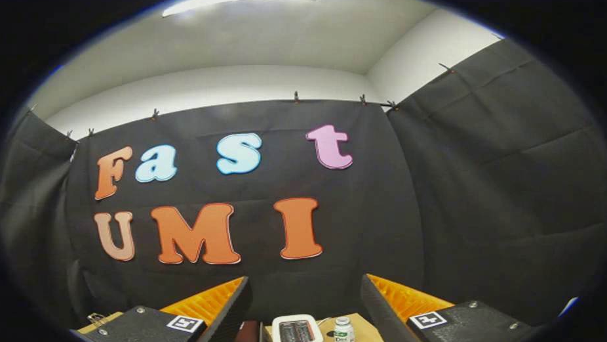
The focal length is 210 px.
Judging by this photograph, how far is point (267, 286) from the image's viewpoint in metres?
0.669

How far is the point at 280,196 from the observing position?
0.808 metres

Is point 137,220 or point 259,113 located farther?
point 259,113

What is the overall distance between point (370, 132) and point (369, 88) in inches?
54.50

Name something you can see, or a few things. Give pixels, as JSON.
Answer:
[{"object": "white appliance", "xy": [300, 339]}]

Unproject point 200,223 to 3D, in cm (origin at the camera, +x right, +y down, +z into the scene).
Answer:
(-38.6, 21.1, 71.5)

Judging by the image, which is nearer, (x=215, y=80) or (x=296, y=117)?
(x=296, y=117)

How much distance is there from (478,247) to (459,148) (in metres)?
0.490

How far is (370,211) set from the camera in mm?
853

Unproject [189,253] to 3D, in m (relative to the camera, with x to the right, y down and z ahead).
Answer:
(-0.432, 0.333, 0.667)

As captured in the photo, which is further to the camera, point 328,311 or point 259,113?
point 259,113

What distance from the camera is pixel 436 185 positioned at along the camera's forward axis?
86.1cm

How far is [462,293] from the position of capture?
1.919ft

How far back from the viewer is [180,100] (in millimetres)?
1521

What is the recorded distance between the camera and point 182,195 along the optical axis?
748 millimetres

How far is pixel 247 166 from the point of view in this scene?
2.743ft

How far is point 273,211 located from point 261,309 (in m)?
0.441

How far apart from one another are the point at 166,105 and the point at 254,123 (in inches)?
46.05
